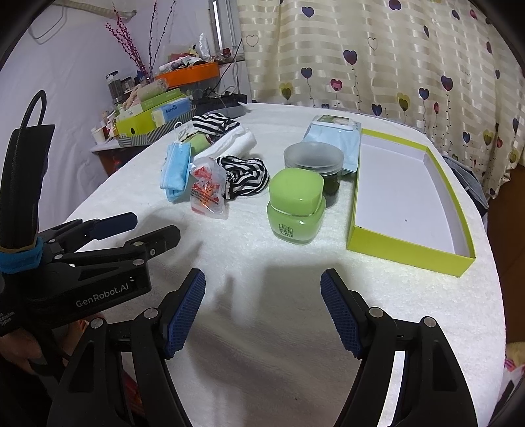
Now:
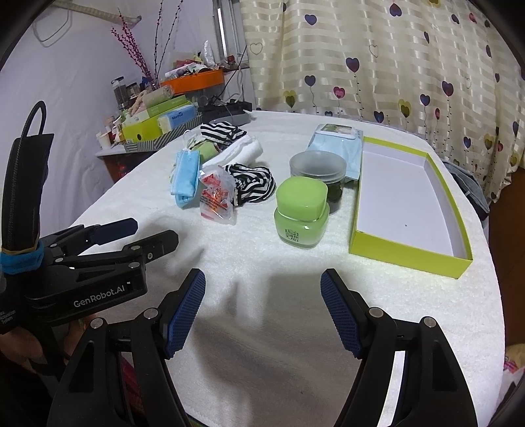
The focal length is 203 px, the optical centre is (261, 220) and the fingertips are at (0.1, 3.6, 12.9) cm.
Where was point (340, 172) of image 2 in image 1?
[337, 165]
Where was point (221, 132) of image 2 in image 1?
[214, 123]
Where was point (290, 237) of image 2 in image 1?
[284, 232]
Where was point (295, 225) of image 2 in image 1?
[289, 219]
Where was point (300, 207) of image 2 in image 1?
[294, 201]
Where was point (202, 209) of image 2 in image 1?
[193, 203]
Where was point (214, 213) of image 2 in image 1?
[205, 207]
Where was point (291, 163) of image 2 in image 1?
[286, 155]
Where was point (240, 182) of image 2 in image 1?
[232, 174]
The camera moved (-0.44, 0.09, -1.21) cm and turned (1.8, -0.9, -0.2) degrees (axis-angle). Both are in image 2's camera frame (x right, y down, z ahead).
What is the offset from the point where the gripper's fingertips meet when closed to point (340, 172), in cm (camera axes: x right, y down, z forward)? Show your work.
Same point in image 1: (337, 165)
Lens distortion: small
With the camera's turn undone = (337, 165) rotated by (-1.8, 0.9, 0.2) degrees = (340, 172)
Disparity in x = 340 - 340 = 0 px, too small to triangulate
Depth by eye ≈ 20.8 cm
Right of the camera ≈ 8.8 cm
Down from the camera ≈ -5.3 cm
Offset = (right, down, depth) - fingertips = (8.8, -5.3, 20.8) - (0.1, 3.6, 12.9) = (8.7, -8.9, 7.9) cm
Between the fingers? no
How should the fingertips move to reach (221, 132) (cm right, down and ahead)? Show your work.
Same point in image 1: (214, 123)
Lens distortion: too large to triangulate
Depth by eye ≈ 28.2 cm
Right of the camera ≈ -5.9 cm
Down from the camera ≈ -13.3 cm
Offset = (right, down, depth) - fingertips = (-5.9, -13.3, 28.2) - (0.1, 3.6, 12.9) = (-6.0, -16.9, 15.3) cm
Between the fingers? no
